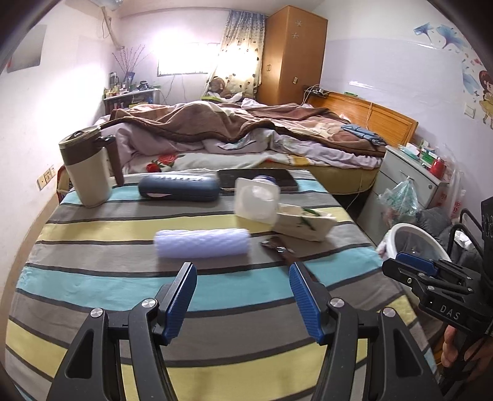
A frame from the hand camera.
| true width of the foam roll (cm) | 3.1 |
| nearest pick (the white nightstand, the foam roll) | foam roll |
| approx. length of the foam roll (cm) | 10.8 |
